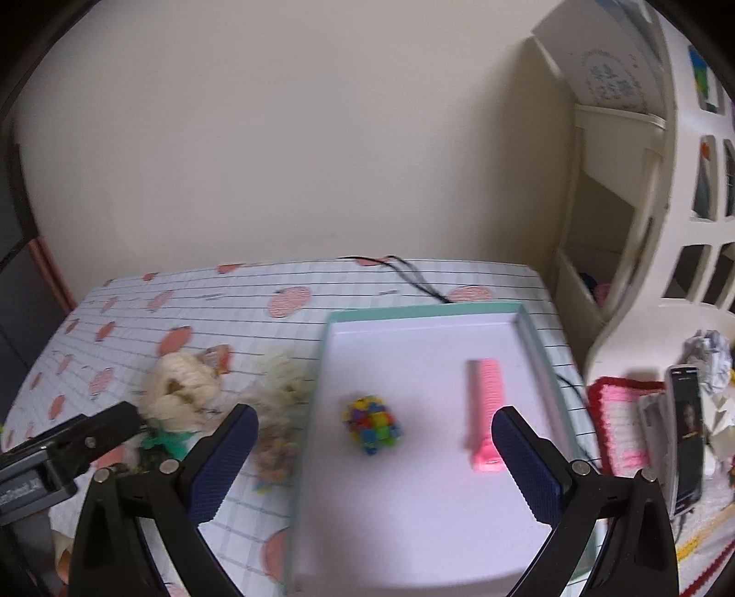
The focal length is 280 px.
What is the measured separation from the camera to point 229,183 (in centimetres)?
46.1

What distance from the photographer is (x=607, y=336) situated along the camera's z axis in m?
0.210

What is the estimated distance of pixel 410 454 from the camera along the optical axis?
0.722 feet

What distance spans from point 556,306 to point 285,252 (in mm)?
559

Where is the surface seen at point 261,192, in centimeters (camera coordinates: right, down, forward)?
(-21.3, -25.3, 46.9)

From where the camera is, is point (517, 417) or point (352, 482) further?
point (352, 482)

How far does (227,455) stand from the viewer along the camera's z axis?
0.076m

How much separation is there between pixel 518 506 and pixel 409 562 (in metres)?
0.096

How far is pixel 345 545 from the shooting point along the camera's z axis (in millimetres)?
167

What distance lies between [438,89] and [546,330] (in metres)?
0.378

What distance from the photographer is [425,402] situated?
0.256 meters

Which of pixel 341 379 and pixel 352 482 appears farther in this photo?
pixel 341 379

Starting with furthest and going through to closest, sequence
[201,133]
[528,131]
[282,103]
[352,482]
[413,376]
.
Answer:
[201,133], [282,103], [528,131], [413,376], [352,482]

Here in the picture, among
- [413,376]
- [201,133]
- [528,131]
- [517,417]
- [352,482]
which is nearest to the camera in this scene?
[517,417]

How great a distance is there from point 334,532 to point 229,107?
2.060ft

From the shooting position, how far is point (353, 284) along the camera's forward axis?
1.348ft

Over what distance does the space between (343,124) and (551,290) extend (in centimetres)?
48.6

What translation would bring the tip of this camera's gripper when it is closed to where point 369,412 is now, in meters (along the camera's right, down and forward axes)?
(-0.004, 0.033, 0.088)

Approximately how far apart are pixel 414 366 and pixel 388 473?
0.115m

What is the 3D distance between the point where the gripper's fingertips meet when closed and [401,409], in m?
0.133

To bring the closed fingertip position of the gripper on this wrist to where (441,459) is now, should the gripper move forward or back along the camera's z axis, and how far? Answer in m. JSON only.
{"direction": "forward", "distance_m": 0.084}

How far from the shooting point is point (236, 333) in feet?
1.184

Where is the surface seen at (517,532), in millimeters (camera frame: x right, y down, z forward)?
(113, 163, 154)

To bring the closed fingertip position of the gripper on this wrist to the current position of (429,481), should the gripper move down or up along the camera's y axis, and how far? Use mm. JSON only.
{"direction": "down", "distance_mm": 91}

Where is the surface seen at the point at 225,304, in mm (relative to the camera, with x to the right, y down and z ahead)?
(-238, -33, 414)

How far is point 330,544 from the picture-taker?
16.8cm

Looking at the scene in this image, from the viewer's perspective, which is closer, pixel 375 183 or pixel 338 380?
pixel 338 380
